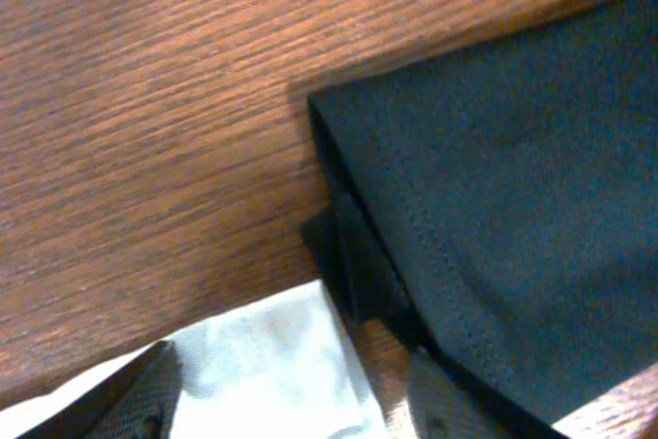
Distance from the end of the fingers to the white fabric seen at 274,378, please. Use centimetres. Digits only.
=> 0.9
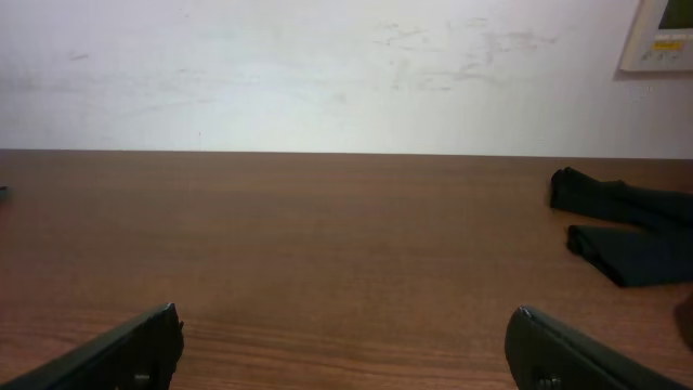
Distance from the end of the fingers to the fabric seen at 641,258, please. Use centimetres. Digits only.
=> 40.1
